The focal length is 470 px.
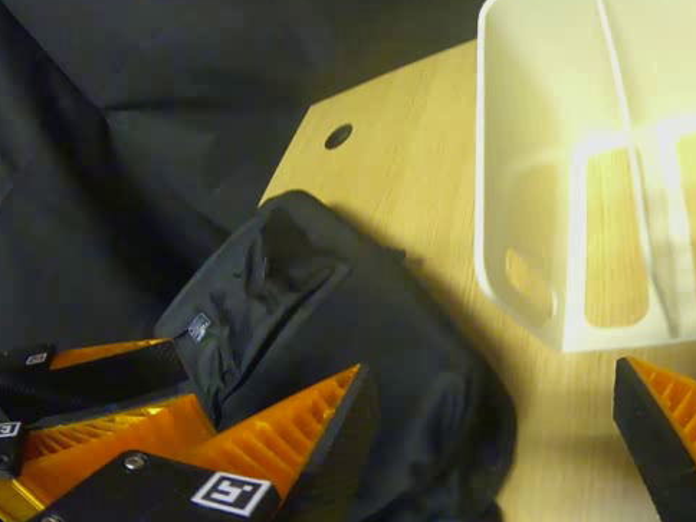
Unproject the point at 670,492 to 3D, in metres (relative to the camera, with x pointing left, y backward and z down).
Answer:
(-0.069, -0.078, 0.068)

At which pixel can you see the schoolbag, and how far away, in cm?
[407, 331], 34.2 cm

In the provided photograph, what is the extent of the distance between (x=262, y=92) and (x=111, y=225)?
410mm

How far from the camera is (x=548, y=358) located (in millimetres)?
287

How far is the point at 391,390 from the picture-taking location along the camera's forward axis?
0.318m

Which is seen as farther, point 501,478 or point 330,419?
point 501,478

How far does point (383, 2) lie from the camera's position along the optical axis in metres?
0.529

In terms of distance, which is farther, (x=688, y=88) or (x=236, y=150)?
(x=236, y=150)

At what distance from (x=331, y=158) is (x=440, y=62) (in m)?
0.227

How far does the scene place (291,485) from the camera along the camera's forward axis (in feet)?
0.316

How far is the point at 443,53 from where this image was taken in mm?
603

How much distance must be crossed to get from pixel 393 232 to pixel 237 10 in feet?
1.526

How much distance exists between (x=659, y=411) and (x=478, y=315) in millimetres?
250

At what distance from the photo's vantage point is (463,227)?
0.407 m

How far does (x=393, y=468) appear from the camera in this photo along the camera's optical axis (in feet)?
0.937

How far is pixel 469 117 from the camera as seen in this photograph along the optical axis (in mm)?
492

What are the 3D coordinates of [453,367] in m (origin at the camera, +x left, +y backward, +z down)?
(-0.069, -0.307, 0.085)

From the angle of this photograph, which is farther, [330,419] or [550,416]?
[550,416]
